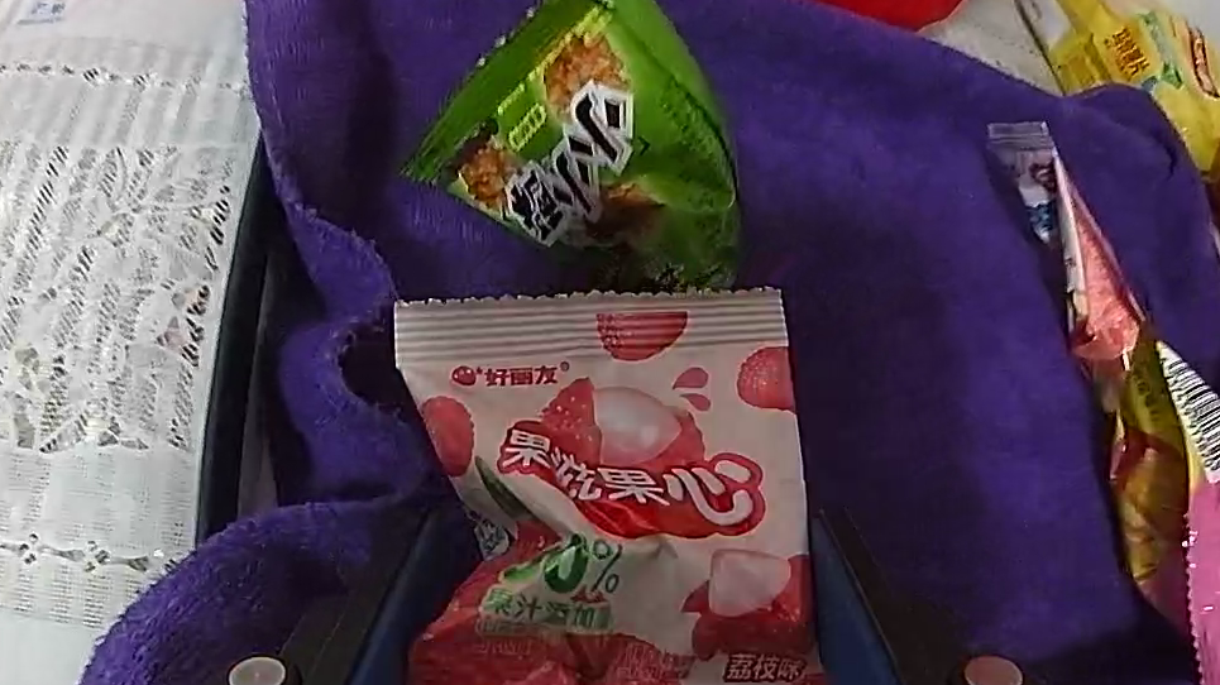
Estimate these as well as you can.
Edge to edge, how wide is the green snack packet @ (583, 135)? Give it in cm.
Approx. 5.7 cm.
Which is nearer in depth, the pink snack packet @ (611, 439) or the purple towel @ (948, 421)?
The pink snack packet.
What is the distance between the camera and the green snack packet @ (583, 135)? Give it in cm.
Approx. 14.6 cm.
